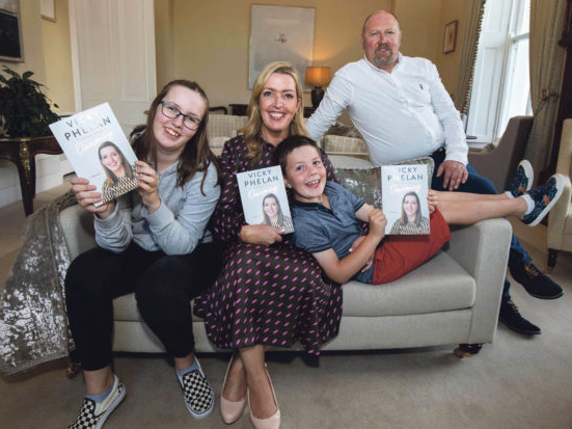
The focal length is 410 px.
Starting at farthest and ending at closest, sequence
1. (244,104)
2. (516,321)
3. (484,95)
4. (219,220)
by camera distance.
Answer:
(244,104), (484,95), (516,321), (219,220)

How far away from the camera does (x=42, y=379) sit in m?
1.53

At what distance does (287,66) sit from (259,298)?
877 millimetres

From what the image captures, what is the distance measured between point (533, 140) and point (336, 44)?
349 centimetres

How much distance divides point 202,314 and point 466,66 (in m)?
4.74

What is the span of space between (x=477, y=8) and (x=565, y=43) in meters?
1.70

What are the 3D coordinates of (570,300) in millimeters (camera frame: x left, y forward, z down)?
(-1518, 2194, 458)

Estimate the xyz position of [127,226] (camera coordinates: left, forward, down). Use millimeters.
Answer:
(520, 1377, 39)

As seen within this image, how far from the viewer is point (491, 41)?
15.2 feet

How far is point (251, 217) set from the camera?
4.42 ft

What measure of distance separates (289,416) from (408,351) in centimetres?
62

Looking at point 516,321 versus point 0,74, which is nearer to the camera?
point 516,321

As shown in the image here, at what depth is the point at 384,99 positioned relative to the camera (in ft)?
6.84

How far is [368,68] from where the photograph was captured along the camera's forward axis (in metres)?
2.11

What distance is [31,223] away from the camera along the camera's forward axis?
54.6 inches

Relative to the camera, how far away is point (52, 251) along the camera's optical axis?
1.37 metres

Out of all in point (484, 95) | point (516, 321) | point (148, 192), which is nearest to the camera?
point (148, 192)

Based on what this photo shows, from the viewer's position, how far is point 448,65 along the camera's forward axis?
18.0 feet

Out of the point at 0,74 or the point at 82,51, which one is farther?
the point at 82,51

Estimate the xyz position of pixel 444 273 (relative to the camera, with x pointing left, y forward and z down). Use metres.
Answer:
(-0.60, 1.56, 0.22)

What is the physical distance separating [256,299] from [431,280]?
660mm

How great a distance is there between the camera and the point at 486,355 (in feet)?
5.62

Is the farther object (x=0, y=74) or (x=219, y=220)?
(x=0, y=74)
